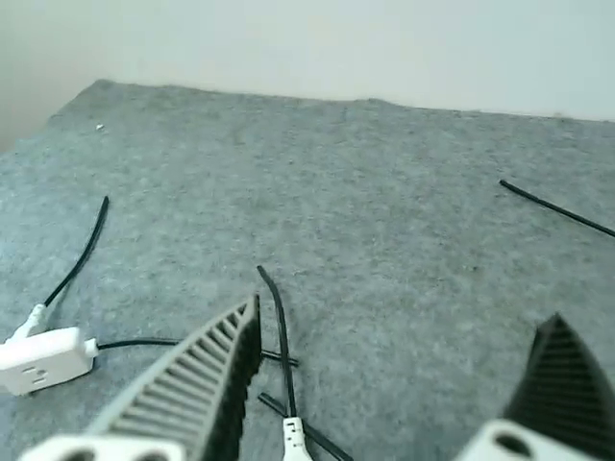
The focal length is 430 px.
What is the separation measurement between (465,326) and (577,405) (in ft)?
0.67

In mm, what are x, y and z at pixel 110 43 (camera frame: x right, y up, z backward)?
(-238, 230, -534)

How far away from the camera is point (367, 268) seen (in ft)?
1.05

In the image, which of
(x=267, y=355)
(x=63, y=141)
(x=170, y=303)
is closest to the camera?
(x=267, y=355)

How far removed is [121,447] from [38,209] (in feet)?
1.33

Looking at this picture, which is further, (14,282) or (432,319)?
(14,282)

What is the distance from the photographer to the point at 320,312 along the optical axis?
0.970ft

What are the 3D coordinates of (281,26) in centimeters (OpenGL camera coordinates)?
(-2.6, 21.8, -46.2)

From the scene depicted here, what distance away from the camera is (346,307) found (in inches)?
11.68

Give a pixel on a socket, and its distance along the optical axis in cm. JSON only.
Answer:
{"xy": [38, 357], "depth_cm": 25.8}

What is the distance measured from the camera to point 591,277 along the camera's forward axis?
29.5cm

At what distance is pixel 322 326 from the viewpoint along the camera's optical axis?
288 mm

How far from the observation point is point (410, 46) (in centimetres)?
44.1

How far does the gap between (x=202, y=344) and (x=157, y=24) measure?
0.50m

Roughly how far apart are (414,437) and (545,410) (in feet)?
0.55

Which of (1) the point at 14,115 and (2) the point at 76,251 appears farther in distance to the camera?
(1) the point at 14,115

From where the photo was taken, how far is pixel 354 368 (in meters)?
0.27

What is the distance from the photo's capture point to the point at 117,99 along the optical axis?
1.802 ft

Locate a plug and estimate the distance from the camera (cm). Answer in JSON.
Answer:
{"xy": [294, 438], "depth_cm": 23.2}
